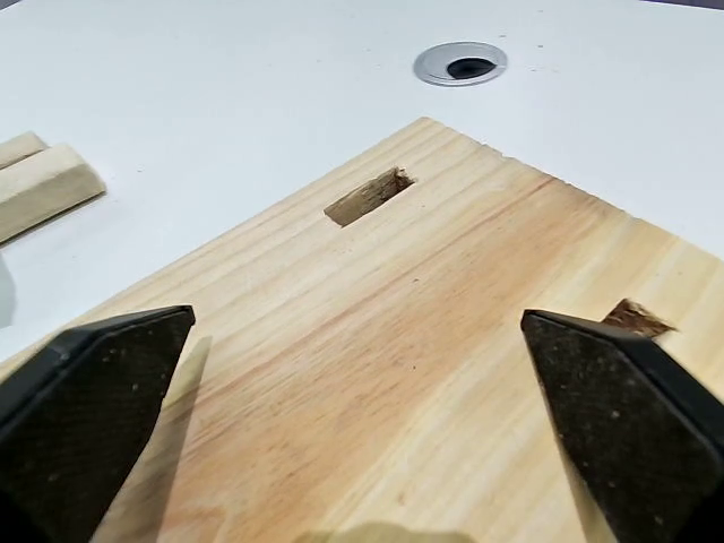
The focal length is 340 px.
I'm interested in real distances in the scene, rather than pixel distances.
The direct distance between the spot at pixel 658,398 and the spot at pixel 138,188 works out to 0.228 m.
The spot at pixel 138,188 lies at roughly 0.188 m from the camera.
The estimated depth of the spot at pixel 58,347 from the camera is 0.063 m.
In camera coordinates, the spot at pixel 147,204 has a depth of 0.181 m.
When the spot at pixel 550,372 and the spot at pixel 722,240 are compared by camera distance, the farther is the spot at pixel 722,240.
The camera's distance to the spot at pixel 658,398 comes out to 0.057 m.
